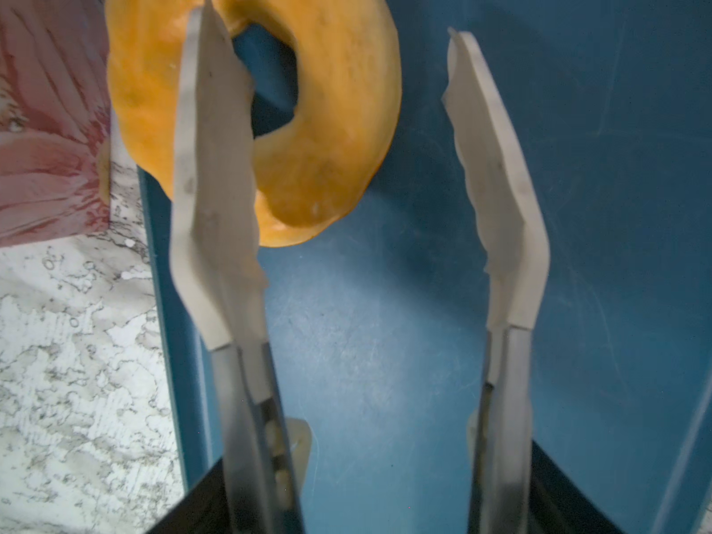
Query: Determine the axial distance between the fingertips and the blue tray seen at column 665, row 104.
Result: 6.3 cm.
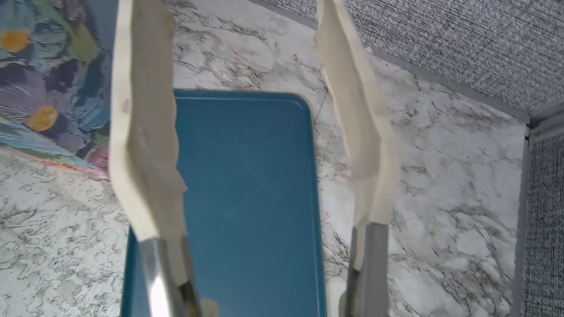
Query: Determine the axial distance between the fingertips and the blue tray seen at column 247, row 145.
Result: 30.4 cm.
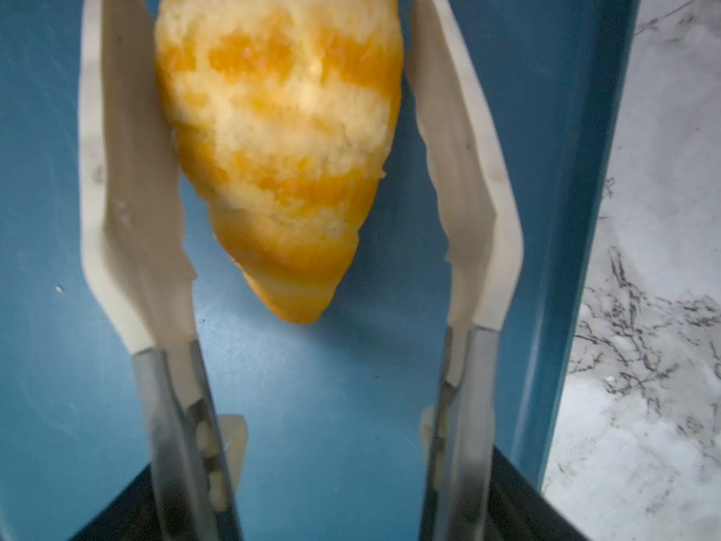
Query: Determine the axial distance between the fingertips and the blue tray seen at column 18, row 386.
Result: 3.4 cm.
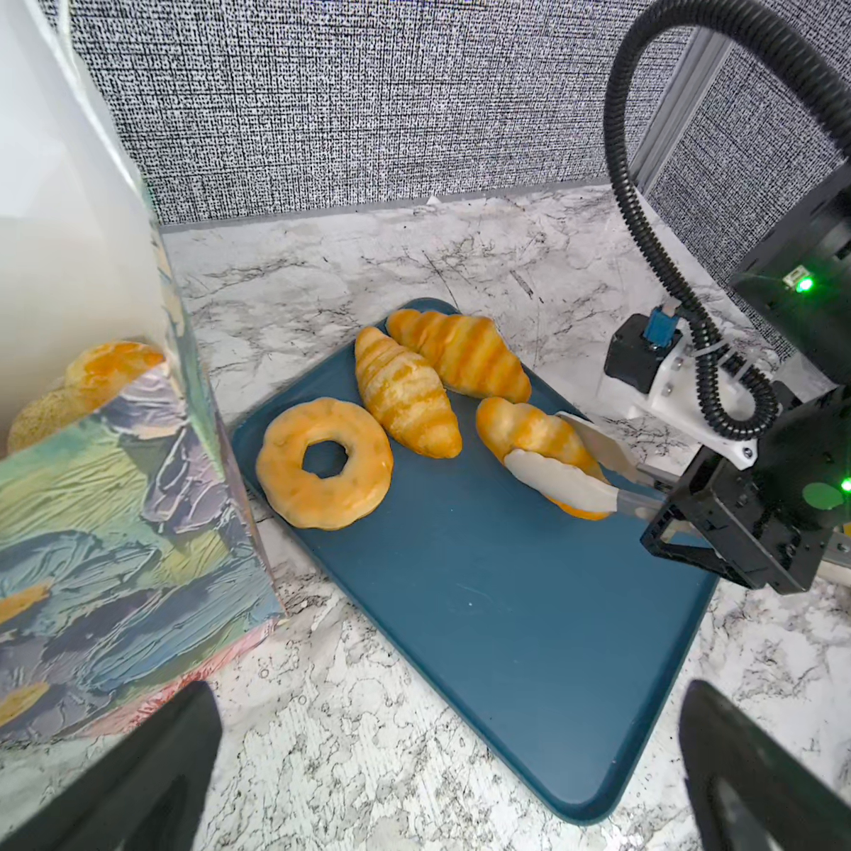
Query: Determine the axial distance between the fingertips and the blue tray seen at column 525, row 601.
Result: 21.8 cm.
